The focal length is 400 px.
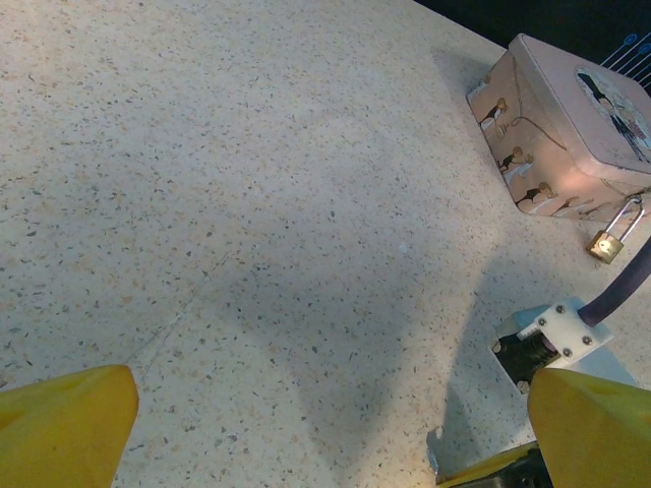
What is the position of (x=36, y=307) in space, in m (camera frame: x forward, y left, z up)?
(0.191, 0.141, -0.031)

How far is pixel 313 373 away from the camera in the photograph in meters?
0.235

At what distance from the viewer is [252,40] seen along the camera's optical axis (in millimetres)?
359

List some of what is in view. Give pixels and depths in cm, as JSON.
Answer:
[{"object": "padlock", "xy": [608, 242], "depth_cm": 41.7}]

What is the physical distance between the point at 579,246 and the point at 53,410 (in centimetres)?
48.5

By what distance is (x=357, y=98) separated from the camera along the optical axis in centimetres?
38.5

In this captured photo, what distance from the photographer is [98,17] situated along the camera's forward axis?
0.295m

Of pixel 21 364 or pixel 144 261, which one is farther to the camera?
pixel 144 261

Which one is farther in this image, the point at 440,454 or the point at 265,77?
the point at 265,77

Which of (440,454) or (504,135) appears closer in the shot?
(440,454)

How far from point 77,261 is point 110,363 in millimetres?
58

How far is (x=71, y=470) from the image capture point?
72mm

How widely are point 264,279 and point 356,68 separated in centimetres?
26.7

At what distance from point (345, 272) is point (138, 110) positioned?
18.2 centimetres

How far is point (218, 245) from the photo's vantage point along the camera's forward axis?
248mm

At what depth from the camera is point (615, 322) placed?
0.389 m

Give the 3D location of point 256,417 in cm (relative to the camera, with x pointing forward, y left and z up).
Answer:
(21.0, 3.6, -9.3)

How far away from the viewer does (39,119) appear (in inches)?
9.34
